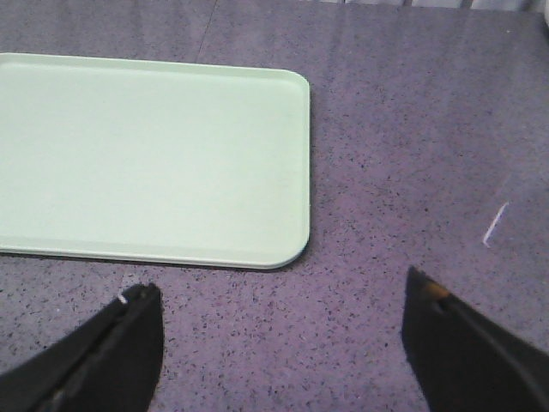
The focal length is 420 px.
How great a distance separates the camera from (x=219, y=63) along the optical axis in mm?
501

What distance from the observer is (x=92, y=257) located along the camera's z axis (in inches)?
12.22

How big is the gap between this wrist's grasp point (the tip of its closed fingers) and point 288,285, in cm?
18.8

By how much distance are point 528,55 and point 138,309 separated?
59.5cm

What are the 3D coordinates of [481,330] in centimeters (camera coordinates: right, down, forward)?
(4.1, 2.6, 8.3)

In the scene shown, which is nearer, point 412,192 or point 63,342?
point 63,342

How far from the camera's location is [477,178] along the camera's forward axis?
38.0cm

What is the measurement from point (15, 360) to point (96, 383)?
23.2cm

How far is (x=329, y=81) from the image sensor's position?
481 millimetres

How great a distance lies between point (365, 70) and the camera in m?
0.499

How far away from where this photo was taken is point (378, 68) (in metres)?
0.502

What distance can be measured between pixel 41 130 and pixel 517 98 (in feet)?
1.621

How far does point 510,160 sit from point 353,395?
27.4 cm

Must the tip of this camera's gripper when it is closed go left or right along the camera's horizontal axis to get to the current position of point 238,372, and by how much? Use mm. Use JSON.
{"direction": "left", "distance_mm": 23}

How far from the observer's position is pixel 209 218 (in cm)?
33.9

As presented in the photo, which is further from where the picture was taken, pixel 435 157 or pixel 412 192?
pixel 435 157

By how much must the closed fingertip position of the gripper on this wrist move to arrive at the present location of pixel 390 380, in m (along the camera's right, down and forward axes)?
(0.070, 0.081, 0.143)

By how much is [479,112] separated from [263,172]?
247mm

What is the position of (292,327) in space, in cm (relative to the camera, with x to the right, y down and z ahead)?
(1.3, 8.7, 28.1)

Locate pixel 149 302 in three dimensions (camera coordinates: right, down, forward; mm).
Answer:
(-30, 26, 105)

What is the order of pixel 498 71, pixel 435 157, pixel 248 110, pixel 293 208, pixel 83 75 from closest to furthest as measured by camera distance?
pixel 293 208, pixel 435 157, pixel 248 110, pixel 83 75, pixel 498 71

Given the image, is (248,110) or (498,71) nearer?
(248,110)

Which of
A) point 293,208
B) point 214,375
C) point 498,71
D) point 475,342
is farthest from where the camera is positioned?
point 498,71

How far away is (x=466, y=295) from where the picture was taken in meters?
0.300

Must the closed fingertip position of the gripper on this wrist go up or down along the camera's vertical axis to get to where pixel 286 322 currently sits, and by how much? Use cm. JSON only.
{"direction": "down", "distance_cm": 5.2}

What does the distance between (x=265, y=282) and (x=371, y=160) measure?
0.537 ft

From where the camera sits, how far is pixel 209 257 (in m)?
0.306
